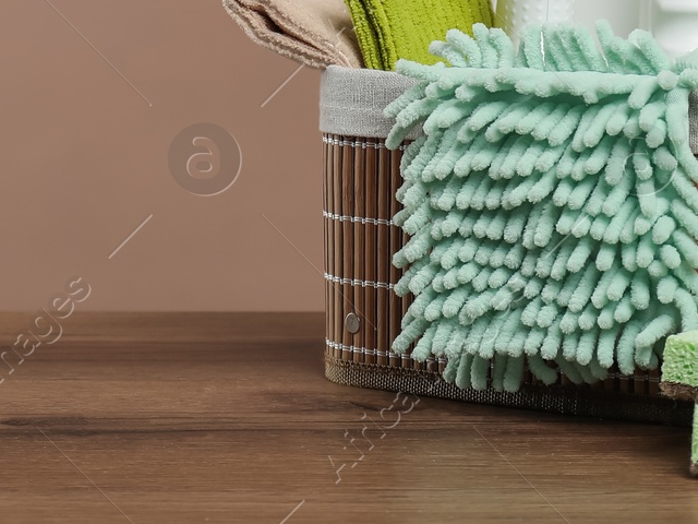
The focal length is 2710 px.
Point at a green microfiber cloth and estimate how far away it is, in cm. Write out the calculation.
Position in the image: (551, 205)
Opposite edges: (506, 390), (600, 23)
Size in the image = sqrt((600 - 506)**2 + (390 - 23)**2) = 379 px
Physical size ~ 14.0 cm
Distance from the camera = focal length * physical size / size in the image = 2710 * 14.0 / 379 = 100.1 cm
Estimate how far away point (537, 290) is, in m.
1.00
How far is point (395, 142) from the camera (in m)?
1.05
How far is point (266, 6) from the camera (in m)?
1.09
